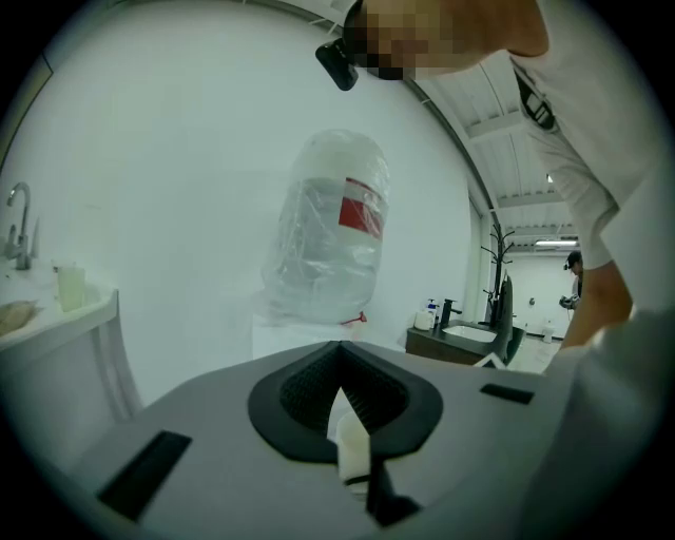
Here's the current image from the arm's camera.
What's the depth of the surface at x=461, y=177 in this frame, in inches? Approximately 54.0 in
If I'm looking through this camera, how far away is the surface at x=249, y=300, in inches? Approximately 14.9 in
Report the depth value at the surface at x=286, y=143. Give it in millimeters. Approximately 417 mm
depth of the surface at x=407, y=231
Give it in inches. Approximately 29.5 in
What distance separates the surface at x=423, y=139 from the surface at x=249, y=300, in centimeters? Approximately 145.4 cm
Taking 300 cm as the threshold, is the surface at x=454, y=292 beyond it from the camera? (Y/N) N
